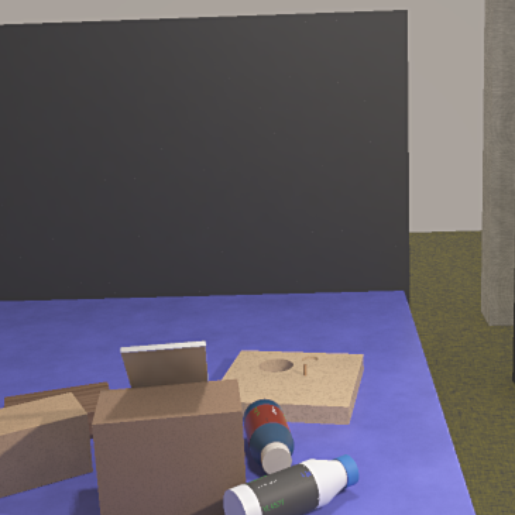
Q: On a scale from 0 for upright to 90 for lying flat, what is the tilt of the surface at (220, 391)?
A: ~90°.
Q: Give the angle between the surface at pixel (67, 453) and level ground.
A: ~90°.
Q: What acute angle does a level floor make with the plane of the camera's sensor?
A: ~75°.
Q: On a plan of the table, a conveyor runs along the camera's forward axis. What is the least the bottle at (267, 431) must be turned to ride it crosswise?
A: ~83°.
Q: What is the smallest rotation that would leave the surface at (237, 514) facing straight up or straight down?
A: ~89°.
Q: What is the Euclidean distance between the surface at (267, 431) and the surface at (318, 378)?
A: ~190 mm.
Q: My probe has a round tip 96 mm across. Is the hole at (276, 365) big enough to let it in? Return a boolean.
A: False
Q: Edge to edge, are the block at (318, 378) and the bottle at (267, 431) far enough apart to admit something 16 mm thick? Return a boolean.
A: True
